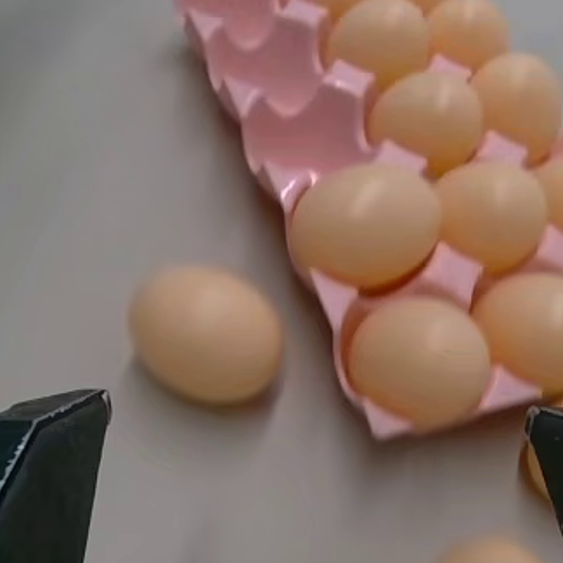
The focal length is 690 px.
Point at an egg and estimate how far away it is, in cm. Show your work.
Pixel: (205, 330)
Edges: (133, 298), (277, 370)
Apparent span = sqrt((277 - 133)^2 + (370 - 298)^2) = 161 px
True span ≈ 4.9 cm
Depth = focal length * true span / apparent span = 690 * 4.9 / 161 = 21.0 cm
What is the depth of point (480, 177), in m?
0.228
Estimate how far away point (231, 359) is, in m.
0.198
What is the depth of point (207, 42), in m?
0.264
